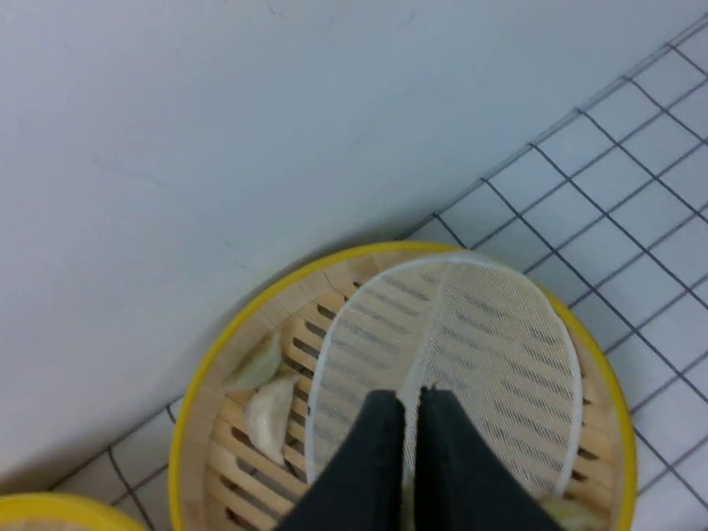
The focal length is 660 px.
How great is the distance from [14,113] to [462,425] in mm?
181

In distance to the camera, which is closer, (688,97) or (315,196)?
(315,196)

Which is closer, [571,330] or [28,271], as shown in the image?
[28,271]

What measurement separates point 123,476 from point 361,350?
18.4cm

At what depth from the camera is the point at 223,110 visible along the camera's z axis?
0.266m

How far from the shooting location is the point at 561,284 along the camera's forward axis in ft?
1.490

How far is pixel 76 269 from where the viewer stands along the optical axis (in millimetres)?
287

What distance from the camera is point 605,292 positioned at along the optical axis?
44.7cm

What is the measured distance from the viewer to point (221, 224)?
0.324 m

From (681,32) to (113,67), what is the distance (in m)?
0.457

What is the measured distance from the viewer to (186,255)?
0.326 metres

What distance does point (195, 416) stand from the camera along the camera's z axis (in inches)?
16.15

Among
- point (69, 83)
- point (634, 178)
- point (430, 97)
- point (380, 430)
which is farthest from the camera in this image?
point (634, 178)

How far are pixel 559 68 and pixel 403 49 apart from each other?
16.2 centimetres

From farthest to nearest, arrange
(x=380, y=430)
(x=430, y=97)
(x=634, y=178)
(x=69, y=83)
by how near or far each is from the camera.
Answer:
(x=634, y=178) > (x=430, y=97) > (x=69, y=83) > (x=380, y=430)

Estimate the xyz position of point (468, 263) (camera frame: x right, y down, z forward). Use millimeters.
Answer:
(72, -1, 412)

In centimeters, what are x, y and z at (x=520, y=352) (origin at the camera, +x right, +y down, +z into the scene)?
(10.0, 5.2, 39.6)

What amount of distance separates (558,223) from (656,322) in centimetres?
9.6

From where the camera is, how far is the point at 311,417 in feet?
1.330

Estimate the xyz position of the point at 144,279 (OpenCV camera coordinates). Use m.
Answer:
(-0.098, 0.007, 0.322)

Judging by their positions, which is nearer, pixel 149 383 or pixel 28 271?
pixel 28 271

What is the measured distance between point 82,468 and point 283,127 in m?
0.292

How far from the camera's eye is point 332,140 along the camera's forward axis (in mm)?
325
